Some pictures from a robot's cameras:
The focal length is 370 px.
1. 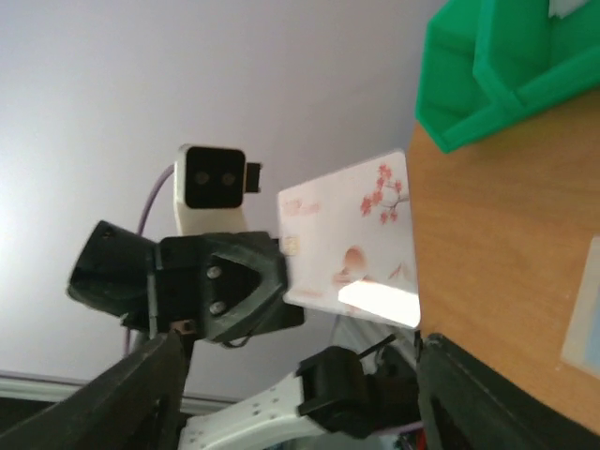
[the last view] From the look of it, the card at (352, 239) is 132 millimetres from the camera.
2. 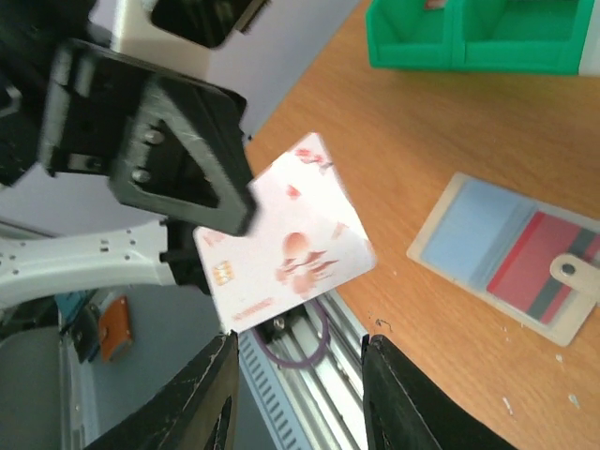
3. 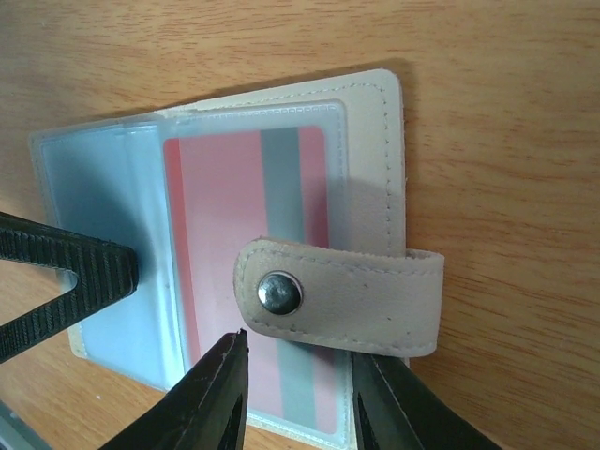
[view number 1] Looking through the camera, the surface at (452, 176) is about 506 millimetres away.
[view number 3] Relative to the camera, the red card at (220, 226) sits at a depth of 106 millimetres.
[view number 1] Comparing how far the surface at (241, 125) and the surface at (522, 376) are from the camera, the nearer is the surface at (522, 376).
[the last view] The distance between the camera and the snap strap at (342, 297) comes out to 77 millimetres.
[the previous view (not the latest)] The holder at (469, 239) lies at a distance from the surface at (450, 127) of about 139 millimetres.
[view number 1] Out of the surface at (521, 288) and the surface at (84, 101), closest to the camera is the surface at (521, 288).
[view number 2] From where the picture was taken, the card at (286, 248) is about 142 millimetres away.
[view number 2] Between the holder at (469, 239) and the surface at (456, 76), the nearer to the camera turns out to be the holder at (469, 239).
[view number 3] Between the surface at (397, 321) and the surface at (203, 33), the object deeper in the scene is the surface at (203, 33).
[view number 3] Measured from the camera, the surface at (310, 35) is 90 millimetres away.
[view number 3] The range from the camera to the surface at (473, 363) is 85 millimetres.
